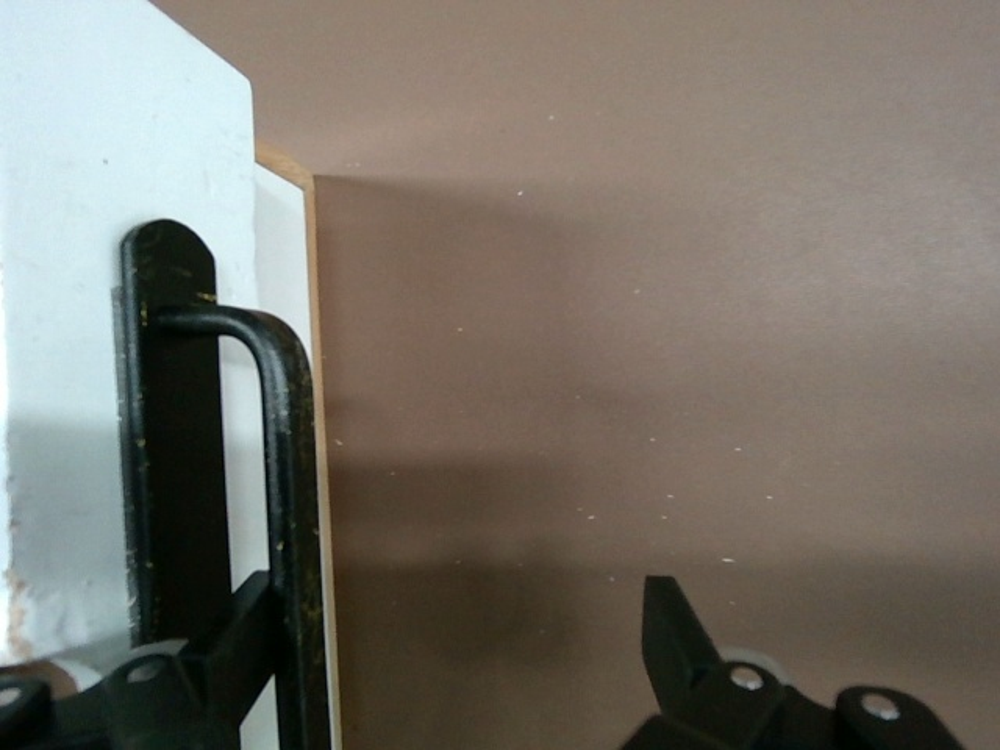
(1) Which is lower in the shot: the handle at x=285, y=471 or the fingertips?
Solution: the fingertips
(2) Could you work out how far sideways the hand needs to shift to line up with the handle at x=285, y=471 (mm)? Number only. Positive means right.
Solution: -39
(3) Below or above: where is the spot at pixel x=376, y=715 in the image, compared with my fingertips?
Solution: below
